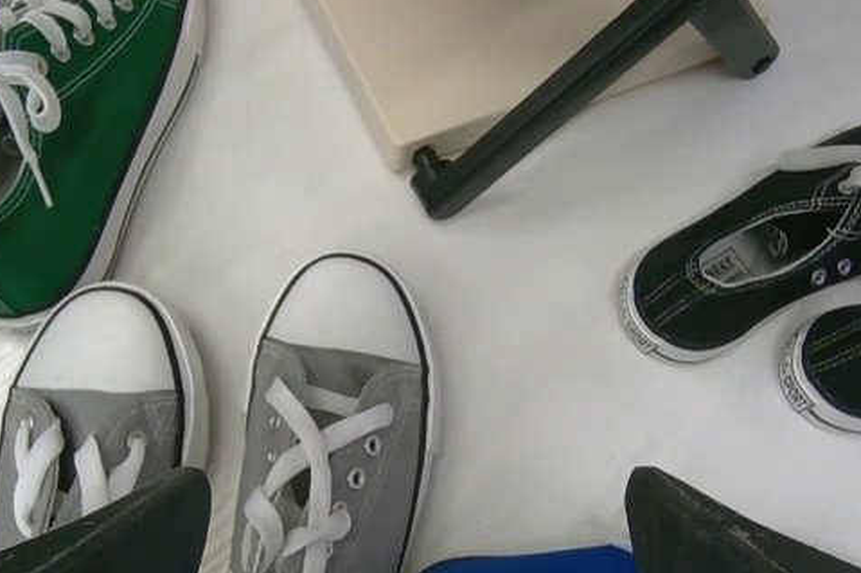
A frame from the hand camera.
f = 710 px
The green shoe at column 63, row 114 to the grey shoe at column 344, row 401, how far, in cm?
18.5
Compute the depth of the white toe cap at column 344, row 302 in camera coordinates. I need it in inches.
12.5
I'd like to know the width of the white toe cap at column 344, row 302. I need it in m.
0.057
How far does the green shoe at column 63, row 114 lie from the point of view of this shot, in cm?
31.6
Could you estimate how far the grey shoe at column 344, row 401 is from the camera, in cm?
29.8
